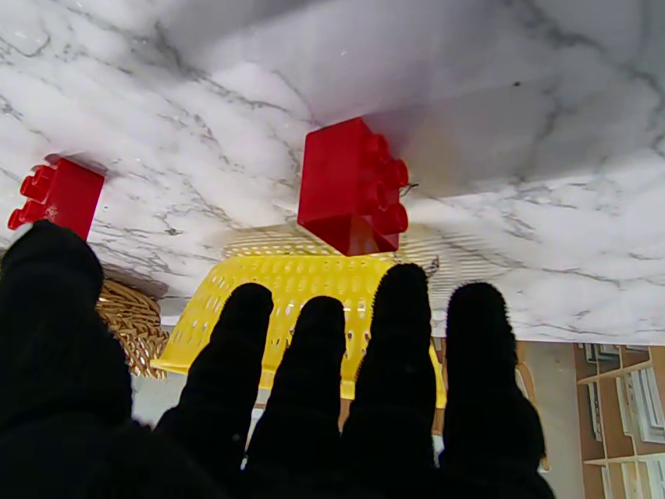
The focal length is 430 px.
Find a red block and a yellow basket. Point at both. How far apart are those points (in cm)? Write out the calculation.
Red block: pixel (353, 177), depth ≈ 12.1 cm
Yellow basket: pixel (302, 277), depth ≈ 21.9 cm
Gap across the image ≈ 3.9 cm
Depth gap = 21.9 - 12.1 = 9.8 cm
Distance = sqrt(gap across the image^2 + depth gap^2) = sqrt(3.9^2 + 9.8^2) = 10.5 cm
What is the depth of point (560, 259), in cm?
20.8
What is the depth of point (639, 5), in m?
0.08
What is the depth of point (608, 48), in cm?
9.5
